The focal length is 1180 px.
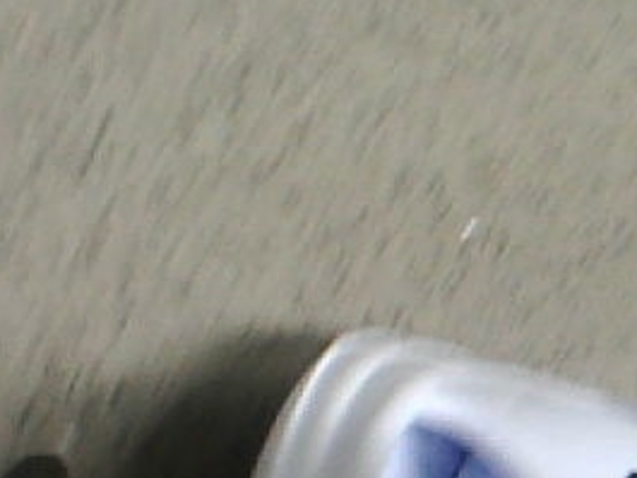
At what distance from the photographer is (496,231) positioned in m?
0.255

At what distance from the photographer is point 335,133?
220mm

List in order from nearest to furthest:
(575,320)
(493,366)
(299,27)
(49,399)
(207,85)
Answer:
(49,399)
(207,85)
(299,27)
(493,366)
(575,320)

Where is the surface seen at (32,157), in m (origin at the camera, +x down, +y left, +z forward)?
(-0.011, 0.040, 0.167)

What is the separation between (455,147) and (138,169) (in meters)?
0.090

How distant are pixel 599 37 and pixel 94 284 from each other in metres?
0.193

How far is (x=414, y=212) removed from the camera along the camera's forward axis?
234 mm

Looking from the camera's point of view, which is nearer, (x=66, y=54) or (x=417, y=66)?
(x=66, y=54)

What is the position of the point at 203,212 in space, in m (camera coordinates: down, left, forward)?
(-0.004, 0.018, 0.190)

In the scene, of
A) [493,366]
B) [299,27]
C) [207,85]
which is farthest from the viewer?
[493,366]

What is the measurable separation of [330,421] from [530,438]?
3.0 cm

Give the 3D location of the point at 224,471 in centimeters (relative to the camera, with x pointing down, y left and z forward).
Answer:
(3.5, 1.4, 18.1)

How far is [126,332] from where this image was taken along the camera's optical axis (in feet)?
0.566

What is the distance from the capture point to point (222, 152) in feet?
0.644

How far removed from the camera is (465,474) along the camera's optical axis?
0.175 m

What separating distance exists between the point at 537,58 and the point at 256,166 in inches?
4.42

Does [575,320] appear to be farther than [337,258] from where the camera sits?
Yes

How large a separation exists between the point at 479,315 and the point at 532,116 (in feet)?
0.199

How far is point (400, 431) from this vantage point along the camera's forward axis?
169 millimetres

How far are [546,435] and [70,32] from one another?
93 millimetres

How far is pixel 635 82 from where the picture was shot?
1.078 feet

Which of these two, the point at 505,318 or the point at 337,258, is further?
the point at 505,318

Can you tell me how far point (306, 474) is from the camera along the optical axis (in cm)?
16.9
